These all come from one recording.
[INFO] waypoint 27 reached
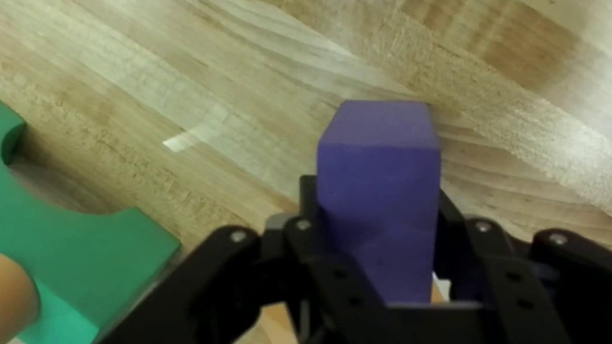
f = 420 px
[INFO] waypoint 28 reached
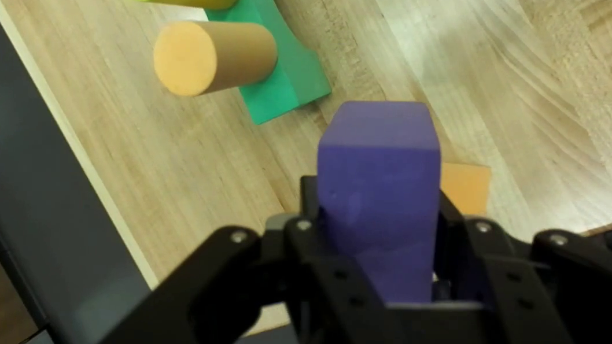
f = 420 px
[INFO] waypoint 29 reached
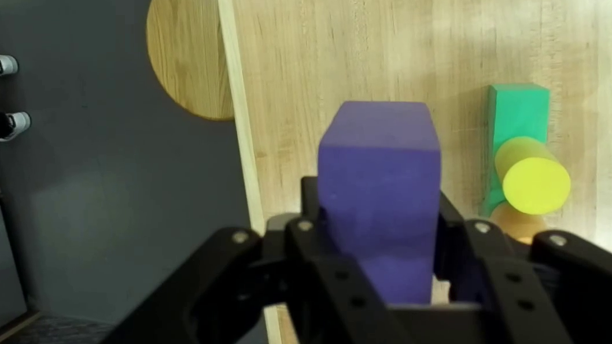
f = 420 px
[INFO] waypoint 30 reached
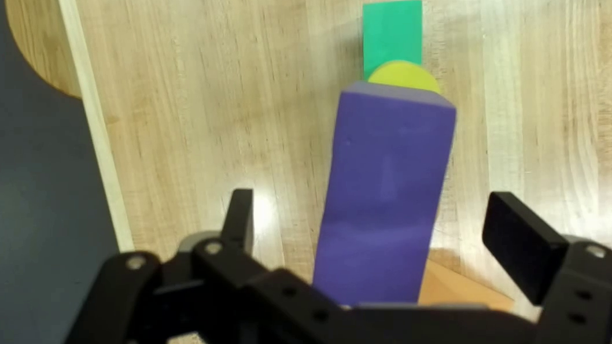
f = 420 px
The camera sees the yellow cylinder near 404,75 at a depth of 8.1 inches.
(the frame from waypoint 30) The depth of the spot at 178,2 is 14.4 inches.
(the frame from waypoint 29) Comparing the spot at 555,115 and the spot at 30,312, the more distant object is the spot at 30,312.
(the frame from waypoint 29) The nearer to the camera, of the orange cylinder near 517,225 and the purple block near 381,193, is the purple block.
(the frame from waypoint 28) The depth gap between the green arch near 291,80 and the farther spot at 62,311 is 79.0 inches.
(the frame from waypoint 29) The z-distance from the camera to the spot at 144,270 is 81.3 inches.
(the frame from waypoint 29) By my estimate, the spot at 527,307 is 3.5 inches from the camera.
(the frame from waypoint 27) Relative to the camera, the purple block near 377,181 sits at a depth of 5.3 inches.
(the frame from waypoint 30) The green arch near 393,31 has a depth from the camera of 10.6 inches.
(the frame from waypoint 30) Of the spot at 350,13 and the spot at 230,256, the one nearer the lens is the spot at 230,256.
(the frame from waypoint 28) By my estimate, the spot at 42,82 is 18.1 inches from the camera.
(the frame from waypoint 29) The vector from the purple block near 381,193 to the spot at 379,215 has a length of 0.3 inches.
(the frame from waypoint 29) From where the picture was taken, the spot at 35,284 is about 93.5 inches away.
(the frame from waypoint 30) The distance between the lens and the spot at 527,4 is 12.6 inches.
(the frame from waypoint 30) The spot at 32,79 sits 62.1 inches from the camera.
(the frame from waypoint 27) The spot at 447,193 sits 8.1 inches from the camera.
